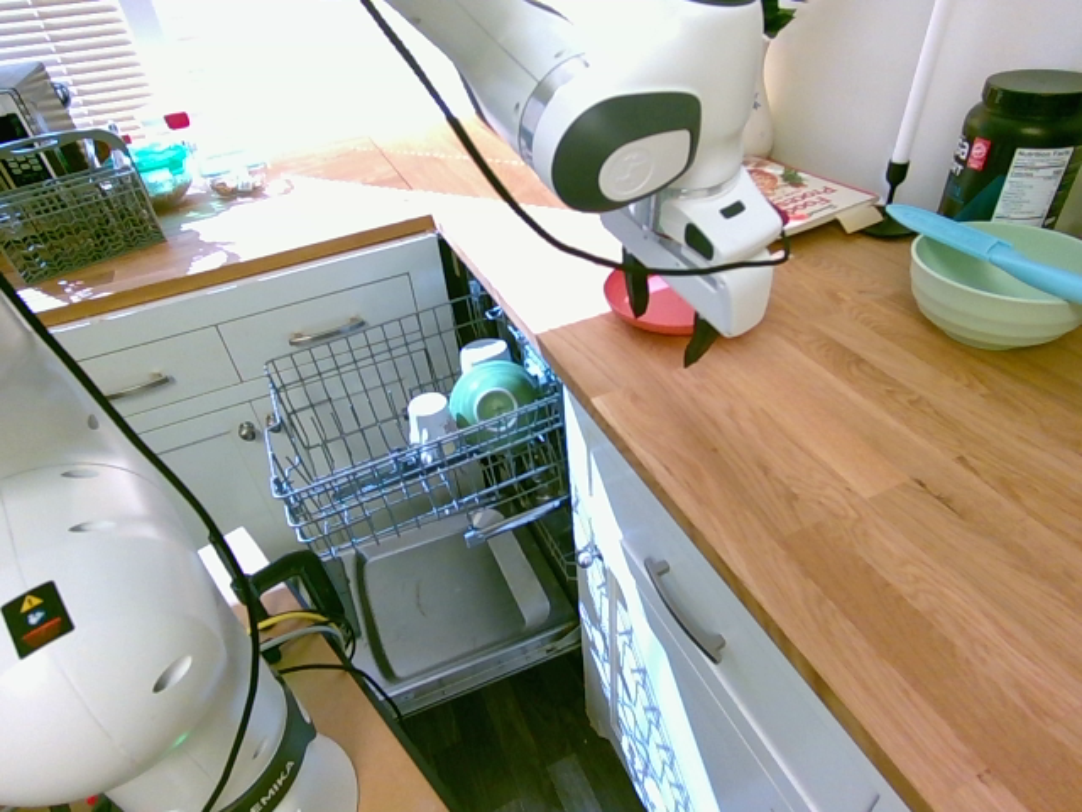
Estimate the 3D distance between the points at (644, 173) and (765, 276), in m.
0.152
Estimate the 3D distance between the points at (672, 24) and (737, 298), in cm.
20.8
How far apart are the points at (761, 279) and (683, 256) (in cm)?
7.6
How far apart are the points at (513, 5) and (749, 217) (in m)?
0.230
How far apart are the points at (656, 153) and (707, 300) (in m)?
0.174
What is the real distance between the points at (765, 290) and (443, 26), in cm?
31.3
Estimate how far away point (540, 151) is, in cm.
44.5
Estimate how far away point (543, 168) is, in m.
0.450
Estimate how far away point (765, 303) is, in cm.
55.5
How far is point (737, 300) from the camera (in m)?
0.531
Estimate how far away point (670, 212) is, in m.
0.519
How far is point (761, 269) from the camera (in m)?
0.527
